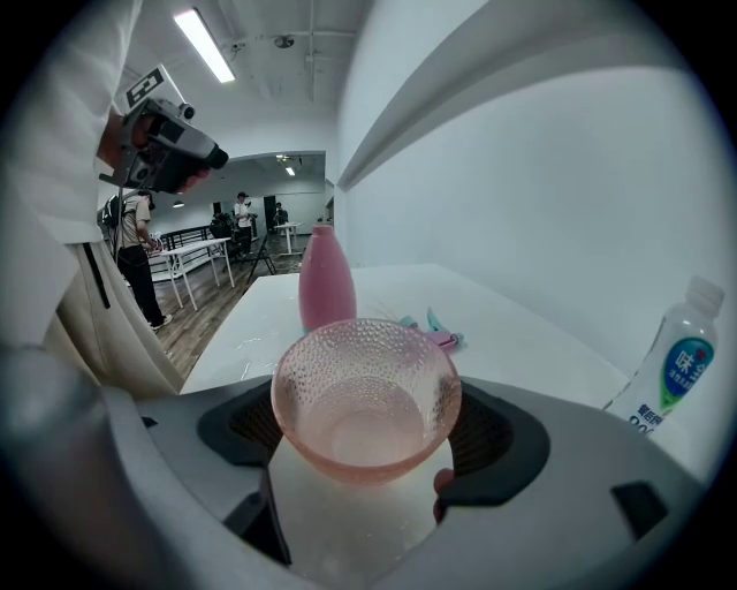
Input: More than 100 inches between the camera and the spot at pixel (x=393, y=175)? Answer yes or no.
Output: no
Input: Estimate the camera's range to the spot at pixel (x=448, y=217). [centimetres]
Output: Roughly 61.3 centimetres.
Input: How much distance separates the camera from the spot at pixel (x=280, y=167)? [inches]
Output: Around 158.4 inches.
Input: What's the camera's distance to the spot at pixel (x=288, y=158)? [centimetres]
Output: Close to 391.3 centimetres.
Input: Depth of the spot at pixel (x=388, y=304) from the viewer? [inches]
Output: 13.5 inches from the camera.
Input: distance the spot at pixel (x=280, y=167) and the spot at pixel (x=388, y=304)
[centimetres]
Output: About 565.1 centimetres, straight-line.
